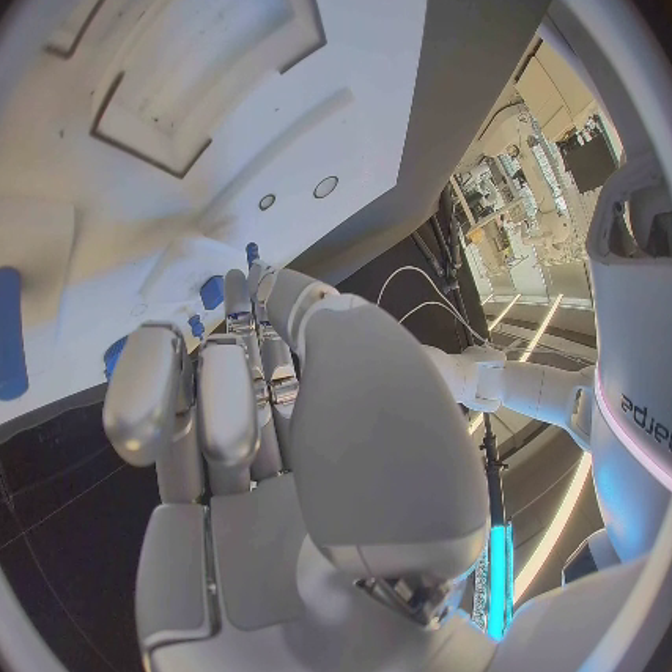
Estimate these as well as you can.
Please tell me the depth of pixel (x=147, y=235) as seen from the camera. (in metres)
~0.084 metres.
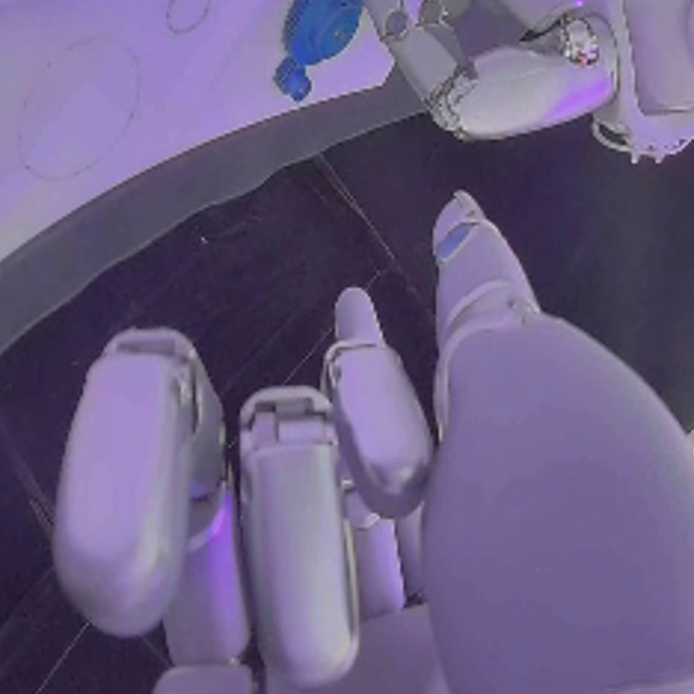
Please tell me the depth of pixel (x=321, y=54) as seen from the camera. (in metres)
~0.250 metres.
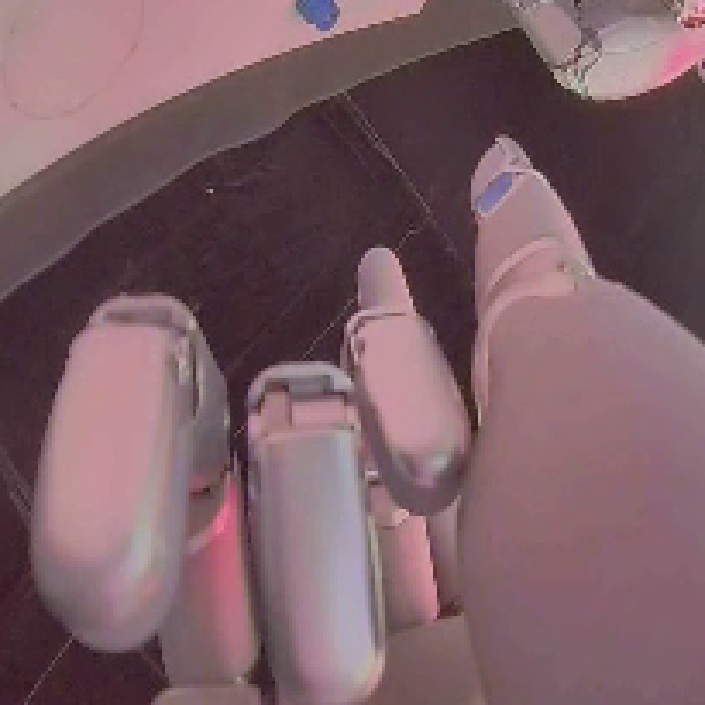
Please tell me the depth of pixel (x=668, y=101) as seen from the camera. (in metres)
~0.640 metres.
